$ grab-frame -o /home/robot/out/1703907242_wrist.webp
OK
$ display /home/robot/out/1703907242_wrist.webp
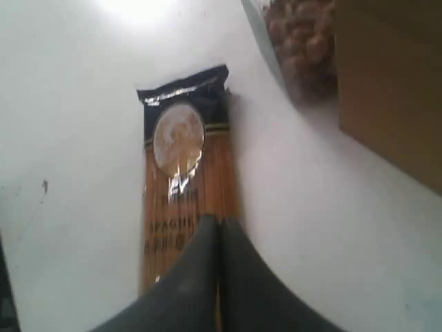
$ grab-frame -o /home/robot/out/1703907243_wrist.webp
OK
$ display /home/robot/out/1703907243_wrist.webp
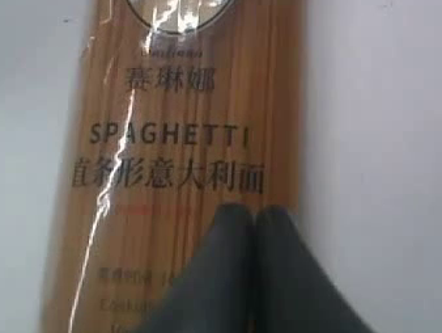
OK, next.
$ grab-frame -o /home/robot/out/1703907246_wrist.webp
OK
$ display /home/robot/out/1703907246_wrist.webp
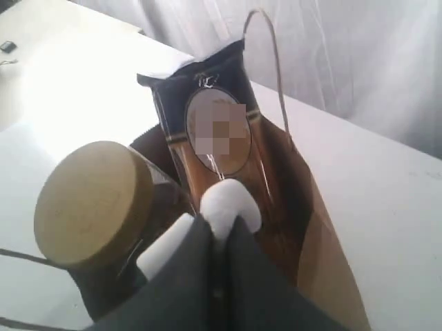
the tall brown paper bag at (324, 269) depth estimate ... 0.227 m
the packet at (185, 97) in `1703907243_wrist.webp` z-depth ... 0.231 m
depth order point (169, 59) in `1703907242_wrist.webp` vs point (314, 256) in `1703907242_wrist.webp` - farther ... point (169, 59) in `1703907242_wrist.webp`
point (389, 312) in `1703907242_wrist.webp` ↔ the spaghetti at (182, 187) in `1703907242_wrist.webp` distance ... 0.174 m
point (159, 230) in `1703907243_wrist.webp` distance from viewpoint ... 0.225 m
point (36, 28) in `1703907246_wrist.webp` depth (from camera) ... 1.701 m
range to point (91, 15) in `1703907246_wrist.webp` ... 1.528 m
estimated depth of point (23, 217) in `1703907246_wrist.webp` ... 0.755 m
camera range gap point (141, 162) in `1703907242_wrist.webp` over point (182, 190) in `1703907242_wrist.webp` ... 0.060 m
